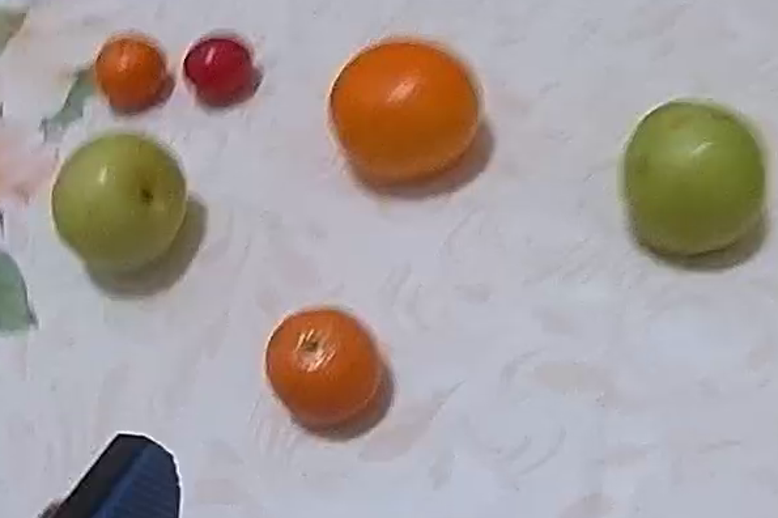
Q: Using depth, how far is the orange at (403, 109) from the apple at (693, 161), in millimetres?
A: 105 millimetres
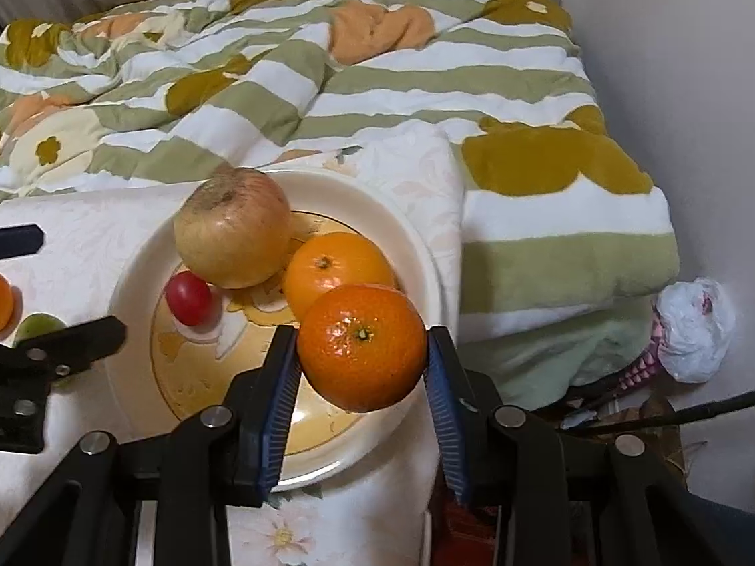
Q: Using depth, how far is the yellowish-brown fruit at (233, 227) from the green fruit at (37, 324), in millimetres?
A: 168 millimetres
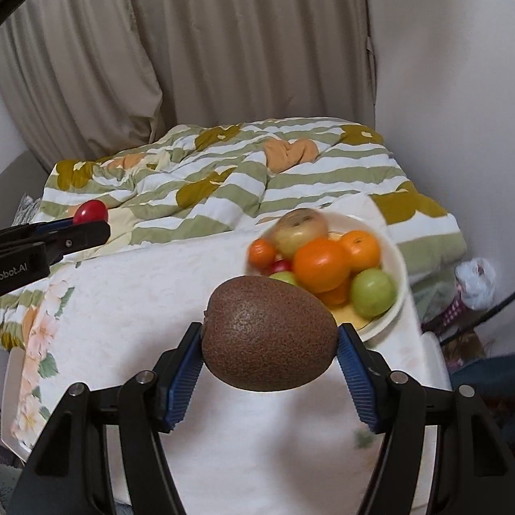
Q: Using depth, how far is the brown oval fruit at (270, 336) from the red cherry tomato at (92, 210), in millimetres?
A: 159 millimetres
